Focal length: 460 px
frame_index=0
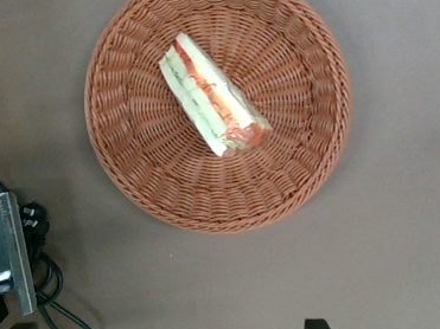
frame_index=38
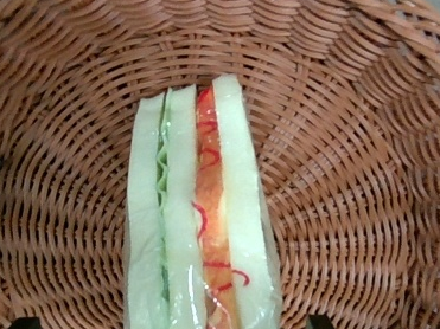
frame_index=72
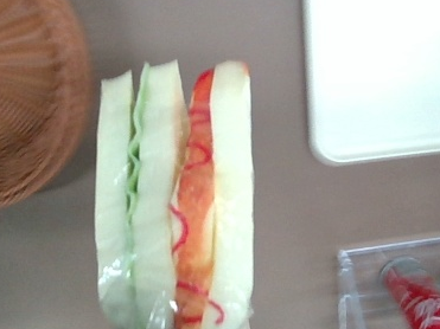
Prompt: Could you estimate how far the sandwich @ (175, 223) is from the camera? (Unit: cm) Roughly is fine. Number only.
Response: 12

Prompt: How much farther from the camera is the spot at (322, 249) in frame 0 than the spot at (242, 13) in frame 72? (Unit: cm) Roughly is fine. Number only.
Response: 14

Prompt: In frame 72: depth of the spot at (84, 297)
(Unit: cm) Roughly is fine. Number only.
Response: 59

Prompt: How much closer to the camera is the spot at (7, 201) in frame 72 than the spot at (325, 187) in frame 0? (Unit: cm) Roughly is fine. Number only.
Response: 10

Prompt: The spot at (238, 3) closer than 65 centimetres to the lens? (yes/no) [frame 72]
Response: yes

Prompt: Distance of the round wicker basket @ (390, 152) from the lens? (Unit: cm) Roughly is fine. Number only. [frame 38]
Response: 22

